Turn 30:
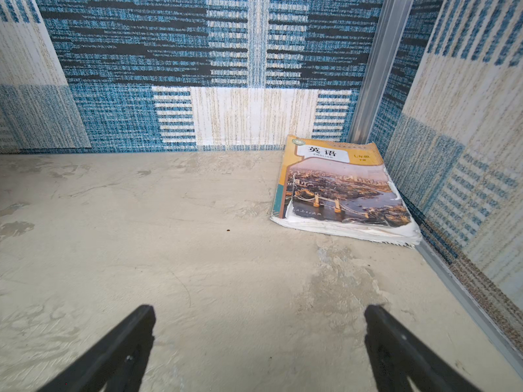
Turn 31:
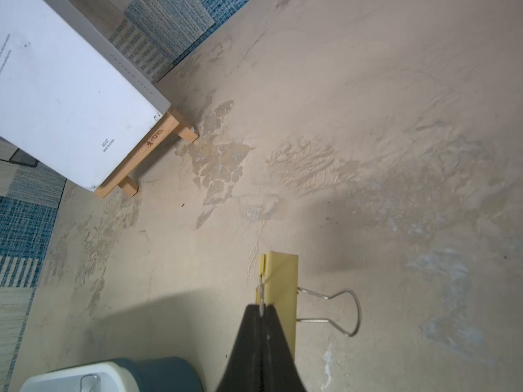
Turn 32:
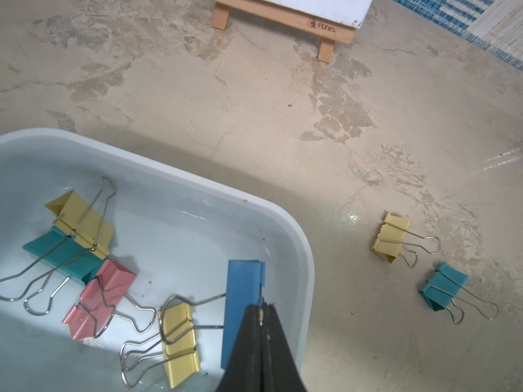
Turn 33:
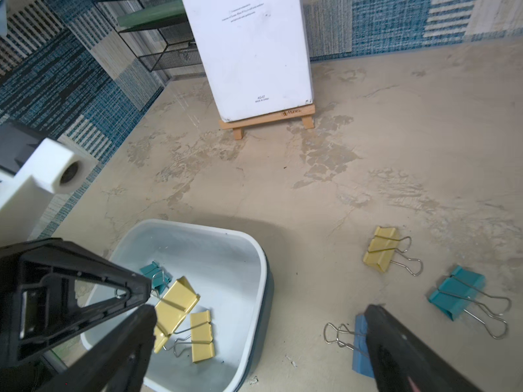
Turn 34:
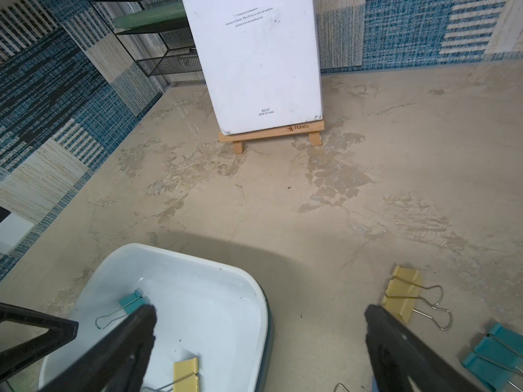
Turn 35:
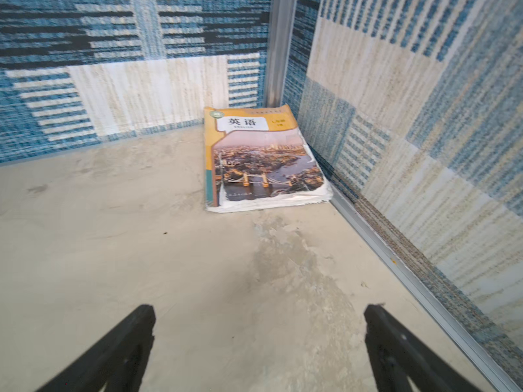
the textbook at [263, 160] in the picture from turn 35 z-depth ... 36.9 centimetres
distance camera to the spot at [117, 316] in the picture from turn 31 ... 32.4 centimetres
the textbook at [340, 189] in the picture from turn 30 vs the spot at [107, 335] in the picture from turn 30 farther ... The textbook at [340, 189] in the picture from turn 30
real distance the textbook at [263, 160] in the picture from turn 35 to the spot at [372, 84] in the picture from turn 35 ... 18.5 centimetres
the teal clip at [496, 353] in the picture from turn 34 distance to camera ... 19.8 centimetres
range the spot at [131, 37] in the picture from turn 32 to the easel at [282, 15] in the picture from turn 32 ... 19.3 centimetres
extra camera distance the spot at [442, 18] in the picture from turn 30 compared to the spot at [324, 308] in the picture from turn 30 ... 8.7 centimetres
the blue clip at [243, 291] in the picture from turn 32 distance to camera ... 9.6 centimetres
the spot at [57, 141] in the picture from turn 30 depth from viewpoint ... 44.0 centimetres
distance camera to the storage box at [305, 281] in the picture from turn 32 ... 16.4 centimetres
